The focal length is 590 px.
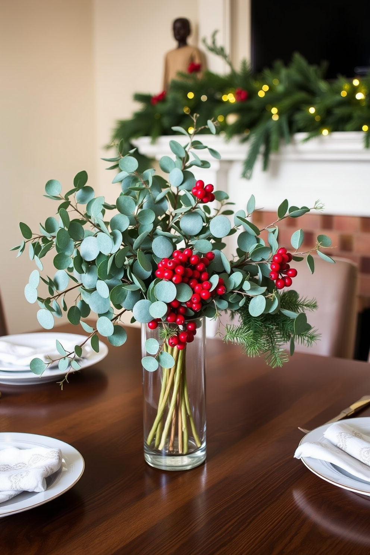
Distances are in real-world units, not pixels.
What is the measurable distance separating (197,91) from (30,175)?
1082 millimetres

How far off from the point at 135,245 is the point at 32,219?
106 inches

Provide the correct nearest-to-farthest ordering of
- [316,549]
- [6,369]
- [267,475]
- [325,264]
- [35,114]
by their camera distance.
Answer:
[316,549] → [267,475] → [6,369] → [325,264] → [35,114]

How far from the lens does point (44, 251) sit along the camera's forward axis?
2.42 ft

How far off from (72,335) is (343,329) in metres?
0.72

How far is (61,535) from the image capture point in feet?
2.12

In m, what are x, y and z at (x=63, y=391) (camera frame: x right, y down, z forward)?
(-0.22, 0.21, 1.09)

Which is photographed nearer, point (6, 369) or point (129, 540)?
point (129, 540)

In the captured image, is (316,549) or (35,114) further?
(35,114)

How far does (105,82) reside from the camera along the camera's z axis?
3.53m

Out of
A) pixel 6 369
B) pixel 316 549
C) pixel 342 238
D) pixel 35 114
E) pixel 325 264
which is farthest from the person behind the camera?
pixel 35 114

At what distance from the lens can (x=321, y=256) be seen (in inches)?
28.8

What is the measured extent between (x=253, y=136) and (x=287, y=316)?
1.84 m

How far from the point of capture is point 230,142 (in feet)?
8.77

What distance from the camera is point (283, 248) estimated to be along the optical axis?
709mm

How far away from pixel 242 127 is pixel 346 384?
1672mm

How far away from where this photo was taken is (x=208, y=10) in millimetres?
2936

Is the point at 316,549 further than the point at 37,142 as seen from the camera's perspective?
No

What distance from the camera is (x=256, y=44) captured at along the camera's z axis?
2822mm

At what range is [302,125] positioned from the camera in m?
2.41

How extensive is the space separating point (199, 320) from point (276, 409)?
34 centimetres

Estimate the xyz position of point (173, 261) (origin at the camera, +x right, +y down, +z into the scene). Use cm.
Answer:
(-1, -2, 67)

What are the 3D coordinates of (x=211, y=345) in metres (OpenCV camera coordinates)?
(0.06, 0.16, 1.40)
